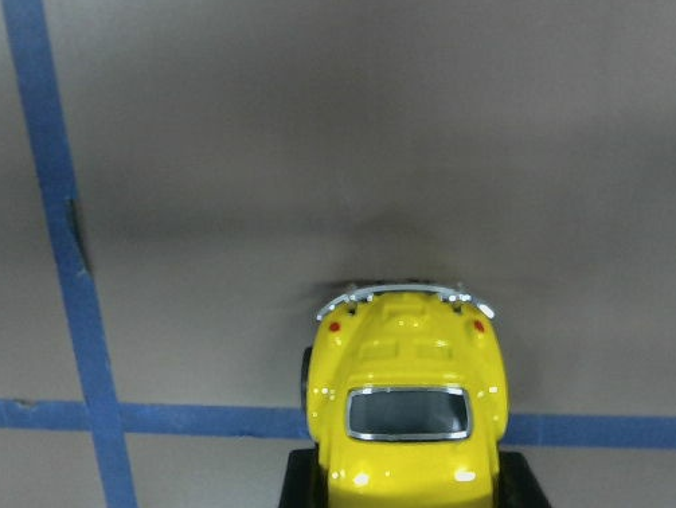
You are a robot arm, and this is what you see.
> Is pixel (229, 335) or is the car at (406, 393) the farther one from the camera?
pixel (229, 335)
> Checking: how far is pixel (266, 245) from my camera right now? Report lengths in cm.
16 centimetres
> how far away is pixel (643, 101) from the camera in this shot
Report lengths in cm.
14 centimetres
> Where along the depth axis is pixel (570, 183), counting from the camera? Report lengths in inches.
6 inches
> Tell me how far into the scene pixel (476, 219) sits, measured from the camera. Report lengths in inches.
6 inches
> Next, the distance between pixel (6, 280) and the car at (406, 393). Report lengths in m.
0.12 metres
